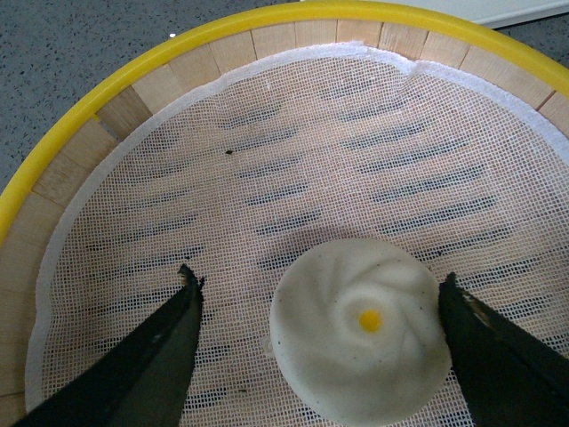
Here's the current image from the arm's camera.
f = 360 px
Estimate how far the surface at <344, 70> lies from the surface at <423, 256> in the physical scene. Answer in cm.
approx. 8.5 centimeters
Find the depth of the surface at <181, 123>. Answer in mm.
approx. 155 millimeters
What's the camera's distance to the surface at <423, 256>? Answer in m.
approx. 0.134 meters
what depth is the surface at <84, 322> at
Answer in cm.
approx. 13.3 centimeters
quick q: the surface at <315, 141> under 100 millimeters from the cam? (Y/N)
N
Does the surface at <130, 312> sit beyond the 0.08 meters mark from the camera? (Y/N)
Y
